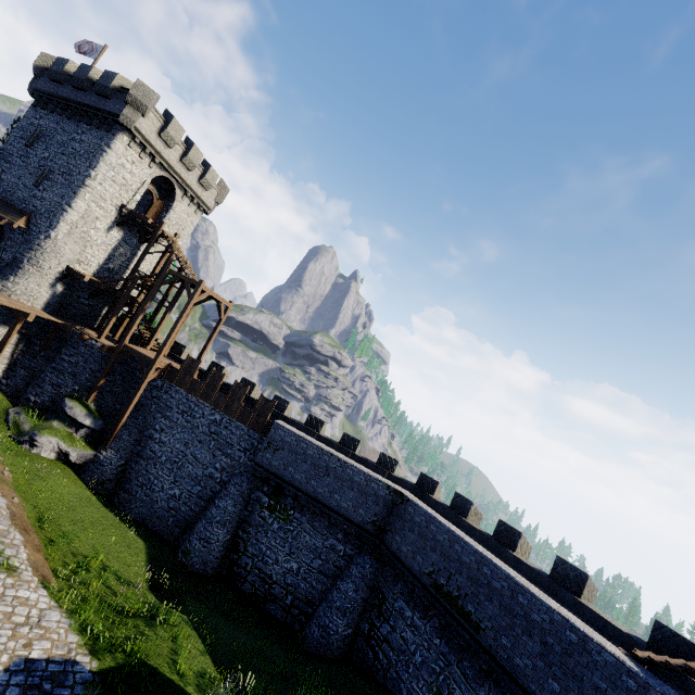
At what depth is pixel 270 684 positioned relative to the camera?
12.6 m

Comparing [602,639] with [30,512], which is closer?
[602,639]

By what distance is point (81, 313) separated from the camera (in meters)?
26.7

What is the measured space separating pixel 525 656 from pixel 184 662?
11.2 meters

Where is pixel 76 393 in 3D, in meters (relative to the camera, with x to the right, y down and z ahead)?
(-17.65, 3.01, 22.64)

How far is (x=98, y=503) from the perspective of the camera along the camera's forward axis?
64.2 ft

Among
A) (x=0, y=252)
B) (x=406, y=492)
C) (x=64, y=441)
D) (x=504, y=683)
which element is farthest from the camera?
(x=0, y=252)

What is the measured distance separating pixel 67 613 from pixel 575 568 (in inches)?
748

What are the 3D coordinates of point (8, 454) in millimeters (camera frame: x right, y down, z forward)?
(-17319, 5459, 17734)

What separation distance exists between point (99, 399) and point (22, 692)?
57.9 feet

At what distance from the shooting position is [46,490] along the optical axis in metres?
17.2

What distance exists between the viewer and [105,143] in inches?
957

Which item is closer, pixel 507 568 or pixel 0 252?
pixel 507 568

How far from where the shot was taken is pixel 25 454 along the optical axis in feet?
62.3

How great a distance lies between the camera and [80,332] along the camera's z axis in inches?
925

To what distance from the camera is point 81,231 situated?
80.4ft

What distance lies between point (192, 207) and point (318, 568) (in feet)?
102

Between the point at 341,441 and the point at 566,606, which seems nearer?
the point at 566,606

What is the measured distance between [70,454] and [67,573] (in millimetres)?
9619

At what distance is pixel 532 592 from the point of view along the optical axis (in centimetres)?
1212

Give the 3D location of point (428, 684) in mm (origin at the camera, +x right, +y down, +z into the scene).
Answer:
(3192, 13304, 13711)

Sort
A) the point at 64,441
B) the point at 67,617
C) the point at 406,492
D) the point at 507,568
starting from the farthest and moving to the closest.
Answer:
the point at 64,441 → the point at 406,492 → the point at 507,568 → the point at 67,617

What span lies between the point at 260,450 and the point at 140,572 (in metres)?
7.68
